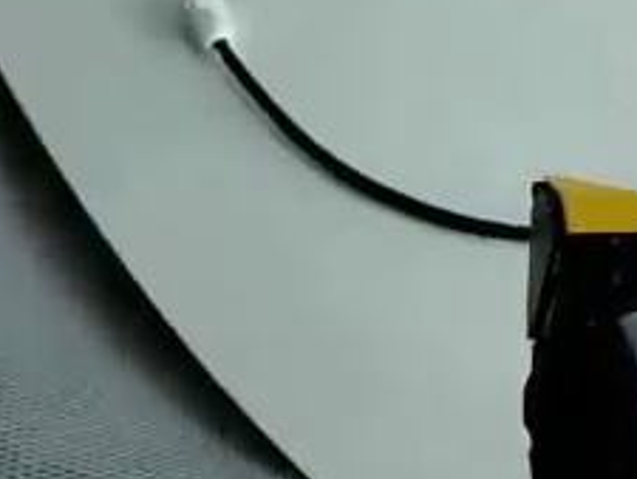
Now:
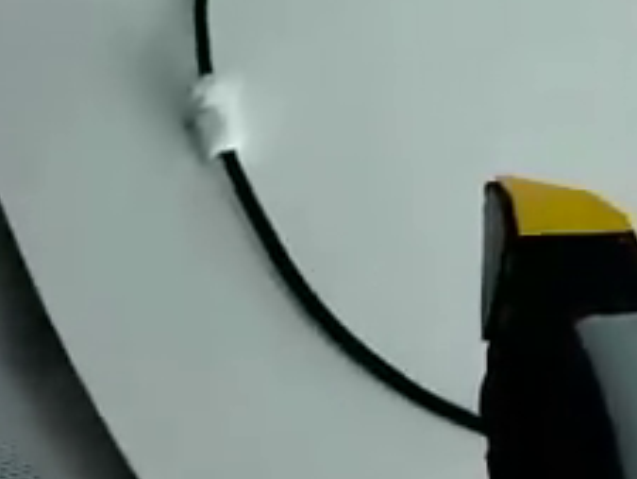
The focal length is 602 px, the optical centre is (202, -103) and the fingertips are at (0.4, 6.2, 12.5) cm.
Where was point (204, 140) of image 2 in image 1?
[200, 38]
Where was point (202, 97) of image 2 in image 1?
[193, 4]
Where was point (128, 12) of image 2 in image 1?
out of view
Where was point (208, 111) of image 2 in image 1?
[199, 13]
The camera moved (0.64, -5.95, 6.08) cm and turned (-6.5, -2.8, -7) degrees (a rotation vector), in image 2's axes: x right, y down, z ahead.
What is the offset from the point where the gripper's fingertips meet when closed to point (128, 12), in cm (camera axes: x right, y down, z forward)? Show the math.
Match in image 1: out of view, so can't triangulate
Depth by eye ≈ 28.5 cm
Right of the camera ≈ -3.6 cm
Down from the camera ≈ 5.6 cm
From the fingertips = (right, down, depth) − fingertips = (-3.6, 5.6, 28.5) − (0.4, 6.2, 12.5) = (-4.0, -0.6, 16.0) cm
Is that point where the fingertips would close? no
